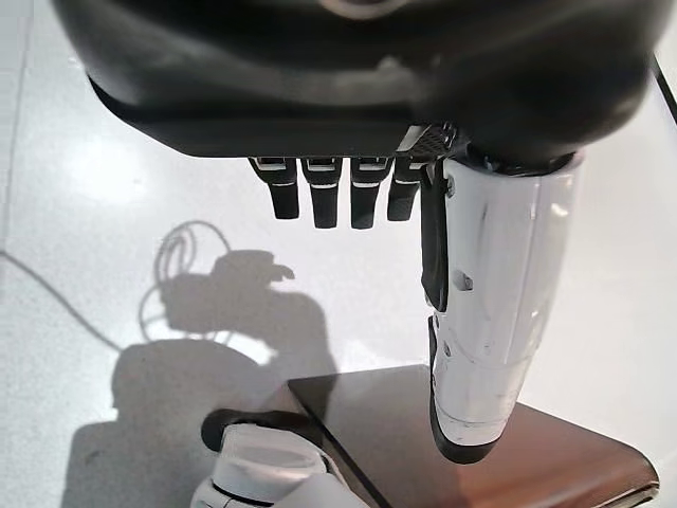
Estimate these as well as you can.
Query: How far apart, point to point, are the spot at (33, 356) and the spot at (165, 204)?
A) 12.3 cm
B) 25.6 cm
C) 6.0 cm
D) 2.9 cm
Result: B
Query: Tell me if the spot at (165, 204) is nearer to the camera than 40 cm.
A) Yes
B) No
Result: B
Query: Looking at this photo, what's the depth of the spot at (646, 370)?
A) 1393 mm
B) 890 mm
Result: B
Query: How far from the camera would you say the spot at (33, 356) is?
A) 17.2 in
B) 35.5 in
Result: A
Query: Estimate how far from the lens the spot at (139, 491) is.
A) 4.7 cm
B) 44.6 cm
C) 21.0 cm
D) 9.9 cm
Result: B
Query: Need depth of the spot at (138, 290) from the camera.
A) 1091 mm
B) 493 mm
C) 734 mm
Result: B
